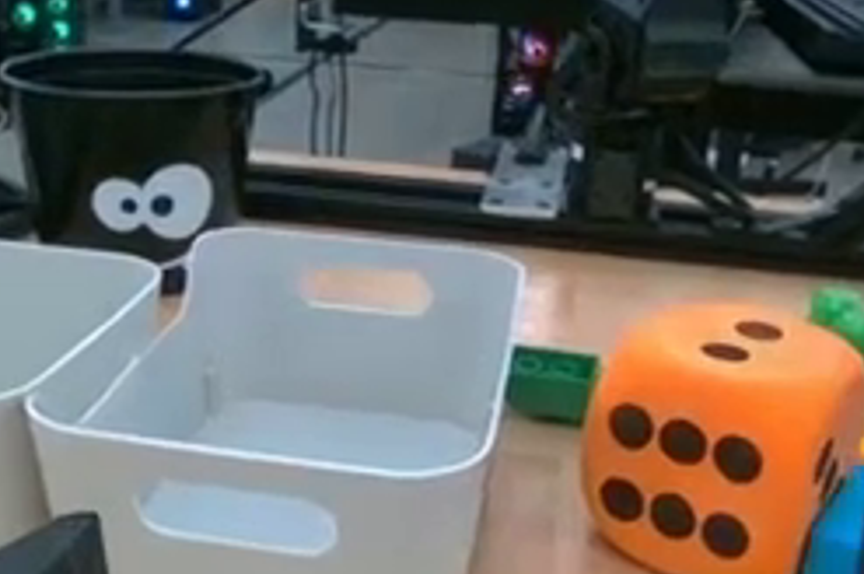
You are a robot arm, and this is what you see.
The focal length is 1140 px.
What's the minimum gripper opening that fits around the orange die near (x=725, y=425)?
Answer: It measures about 8.6 cm.
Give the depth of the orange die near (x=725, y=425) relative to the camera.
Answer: It's roughly 37.6 cm from the lens.
